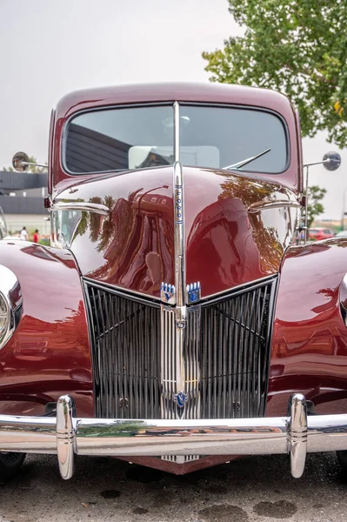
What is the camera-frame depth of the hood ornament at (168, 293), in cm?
223.0
